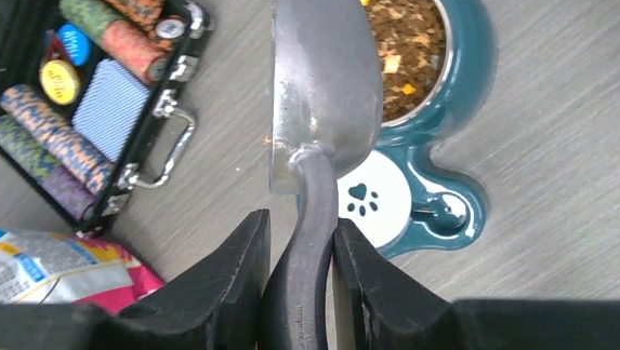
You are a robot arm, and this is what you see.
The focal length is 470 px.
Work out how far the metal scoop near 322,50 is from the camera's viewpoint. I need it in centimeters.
15.4 centimeters.
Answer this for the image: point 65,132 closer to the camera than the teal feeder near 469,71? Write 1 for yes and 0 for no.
0
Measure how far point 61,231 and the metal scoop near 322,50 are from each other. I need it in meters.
0.568 meters.
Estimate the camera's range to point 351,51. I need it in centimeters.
16.1 centimeters.
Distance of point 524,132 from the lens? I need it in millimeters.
387 millimeters.
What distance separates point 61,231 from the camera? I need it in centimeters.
60.4 centimeters.
